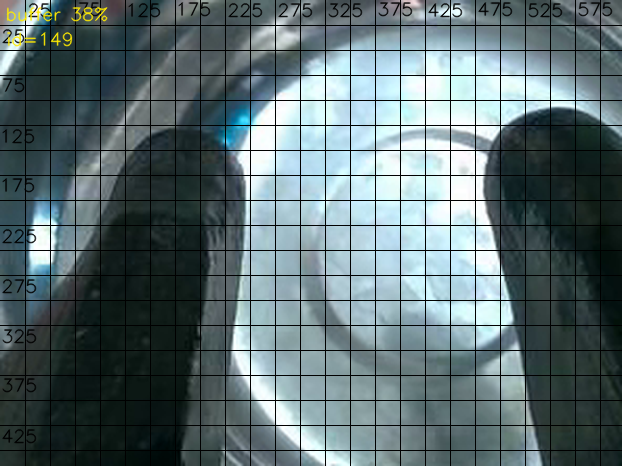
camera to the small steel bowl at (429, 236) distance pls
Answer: 6.4 inches
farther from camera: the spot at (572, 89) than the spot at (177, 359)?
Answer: yep
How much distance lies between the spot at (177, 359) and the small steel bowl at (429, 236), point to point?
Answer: 4.1 inches
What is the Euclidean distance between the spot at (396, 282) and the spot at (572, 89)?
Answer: 1.9 inches
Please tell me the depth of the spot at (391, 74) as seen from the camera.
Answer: 6.7 inches
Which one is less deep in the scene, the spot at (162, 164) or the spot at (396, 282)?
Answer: the spot at (162, 164)
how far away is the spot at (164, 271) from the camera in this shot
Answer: 2.8 inches
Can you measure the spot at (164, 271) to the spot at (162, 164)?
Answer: 1.0 inches
